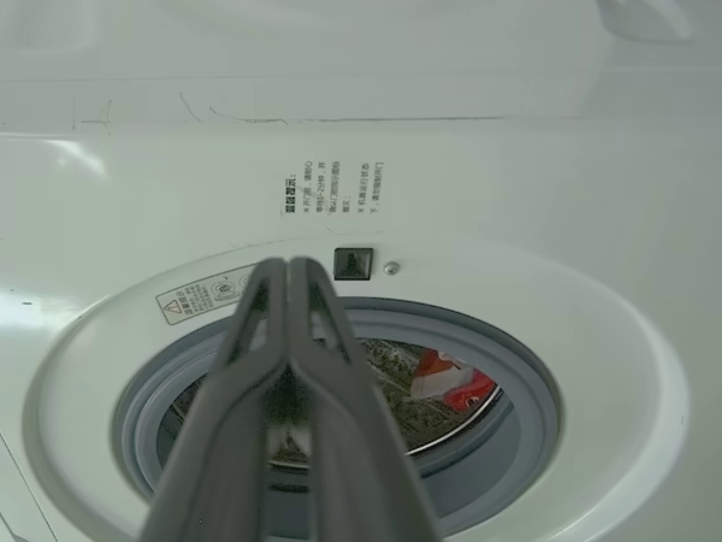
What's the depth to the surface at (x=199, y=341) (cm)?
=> That's 37.8 cm.
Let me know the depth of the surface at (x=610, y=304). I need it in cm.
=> Maybe 38.5 cm.
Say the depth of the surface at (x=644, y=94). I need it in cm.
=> That's 30.0 cm.
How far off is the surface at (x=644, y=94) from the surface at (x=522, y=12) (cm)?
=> roughly 13.8 cm
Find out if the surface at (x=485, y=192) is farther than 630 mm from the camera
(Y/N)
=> N
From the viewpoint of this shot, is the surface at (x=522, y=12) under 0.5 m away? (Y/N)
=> Y
